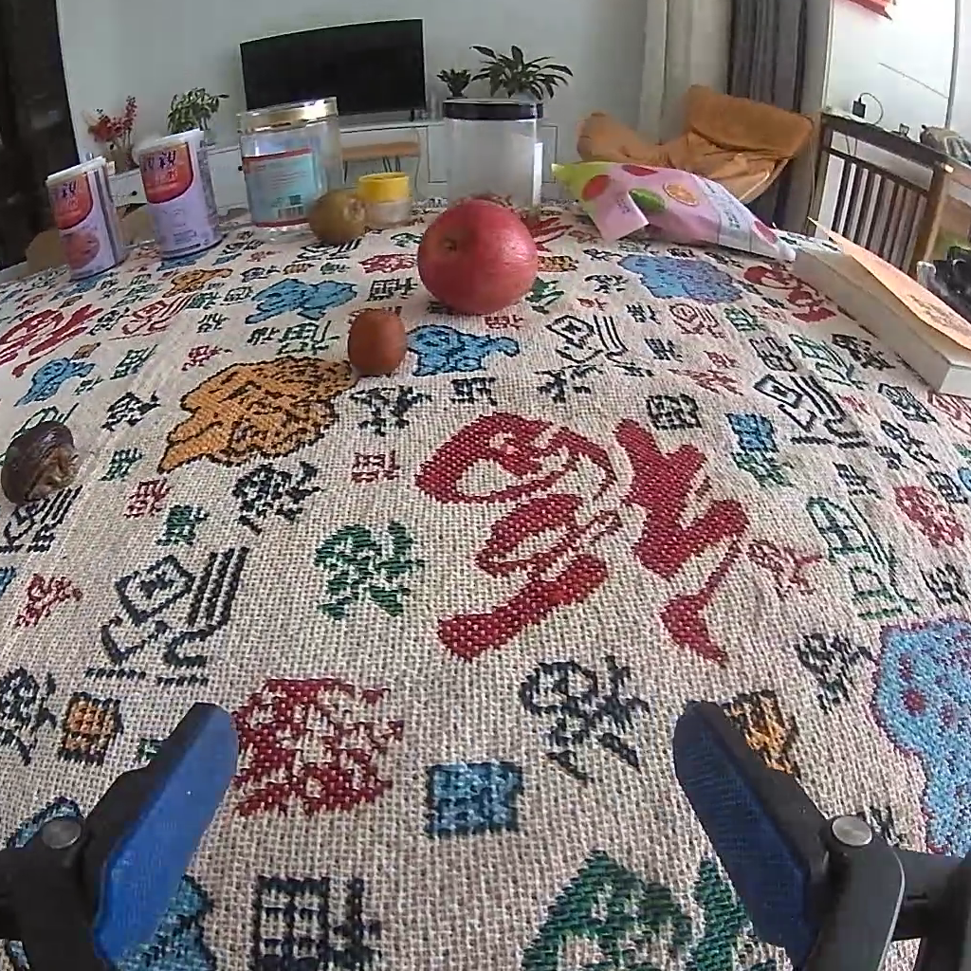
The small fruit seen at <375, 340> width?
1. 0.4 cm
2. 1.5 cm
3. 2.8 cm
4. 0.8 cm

3

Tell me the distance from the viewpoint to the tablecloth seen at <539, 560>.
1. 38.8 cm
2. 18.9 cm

2

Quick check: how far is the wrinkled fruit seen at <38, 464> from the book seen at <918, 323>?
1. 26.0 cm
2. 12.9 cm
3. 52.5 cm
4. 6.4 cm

3

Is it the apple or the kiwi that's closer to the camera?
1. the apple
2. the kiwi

1

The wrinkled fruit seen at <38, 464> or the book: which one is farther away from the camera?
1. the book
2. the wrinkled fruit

1

